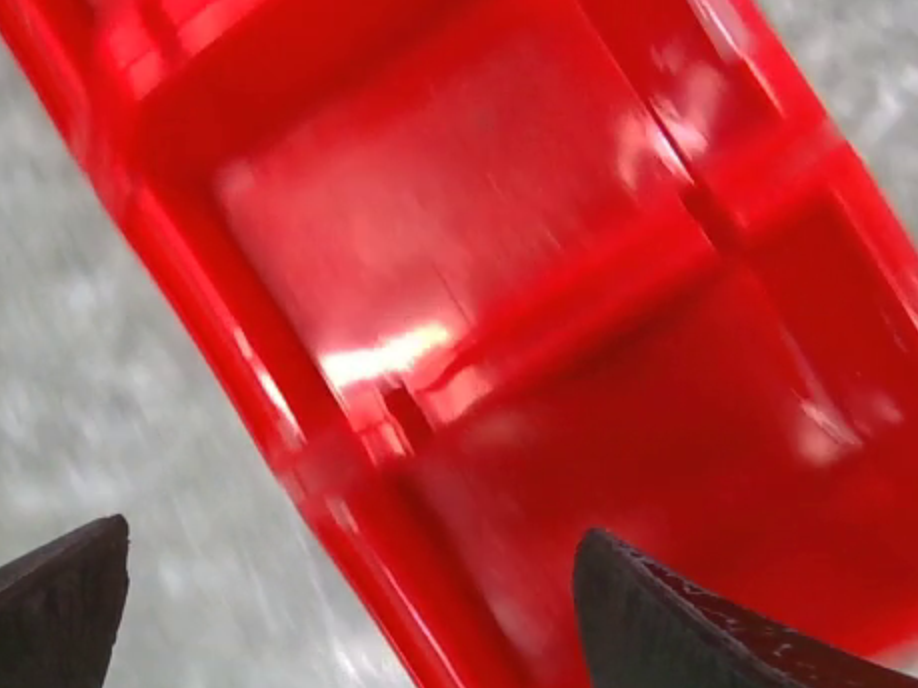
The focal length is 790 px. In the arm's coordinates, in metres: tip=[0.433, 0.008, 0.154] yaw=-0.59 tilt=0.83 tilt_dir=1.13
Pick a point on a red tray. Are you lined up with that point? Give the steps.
Red tray: at (531, 263)
Going straight down, the gripper lands at: (426, 474)
Error right in the image: about 0.035 m
Error up in the image: about 0.075 m
Image right, in the arm's axes = (cos(yaw), sin(yaw)) = (cos(-0.59), sin(-0.59)) = (0.831, -0.556)
Image up, in the arm's axes = (-sin(yaw), cos(yaw)) = (0.556, 0.831)
Move = error right * image right + error up * image up = 0.035 * (0.831, -0.556) + 0.075 * (0.556, 0.831) = (0.071, 0.043) m
New position = tip + move = (0.433, 0.008) + (0.071, 0.043) = (0.504, 0.051) m
Distance to move = sqrt(0.071^2 + 0.043^2) = 0.083 m
Lined up (within 0.02 m)? 0.083 >= 0.02, so no
